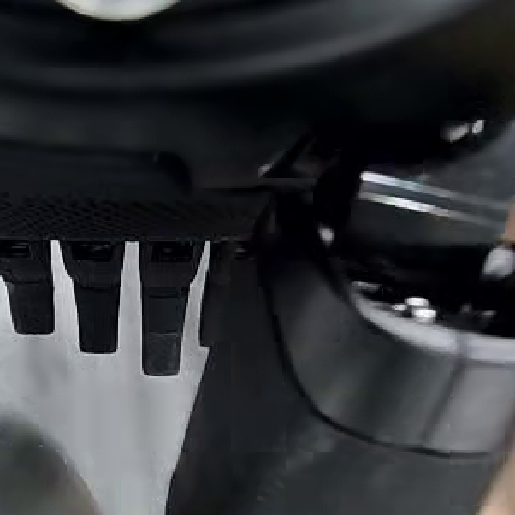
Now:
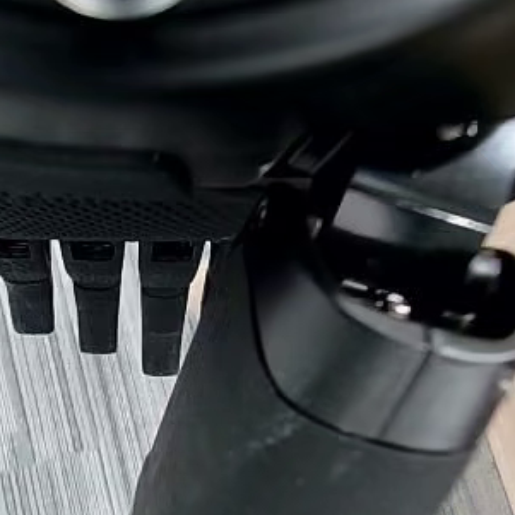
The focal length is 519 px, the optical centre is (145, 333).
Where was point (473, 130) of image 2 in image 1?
on the gripper
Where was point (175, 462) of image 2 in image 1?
on the gripper
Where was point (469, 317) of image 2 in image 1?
on the gripper
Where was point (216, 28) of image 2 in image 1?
on the gripper
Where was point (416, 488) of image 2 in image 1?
on the gripper
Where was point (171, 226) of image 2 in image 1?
on the gripper
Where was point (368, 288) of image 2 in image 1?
on the gripper
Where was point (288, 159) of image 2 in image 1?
on the gripper
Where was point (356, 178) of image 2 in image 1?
on the gripper
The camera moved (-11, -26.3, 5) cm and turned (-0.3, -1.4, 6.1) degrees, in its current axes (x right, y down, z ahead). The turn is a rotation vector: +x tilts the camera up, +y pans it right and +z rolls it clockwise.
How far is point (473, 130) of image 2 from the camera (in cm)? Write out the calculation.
Same point in image 1: it moves with the camera, so can't triangulate
Depth by eye ≈ 5.4 cm
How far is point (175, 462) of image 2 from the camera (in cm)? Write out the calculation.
Same point in image 1: it moves with the camera, so can't triangulate
Depth by eye ≈ 7.5 cm
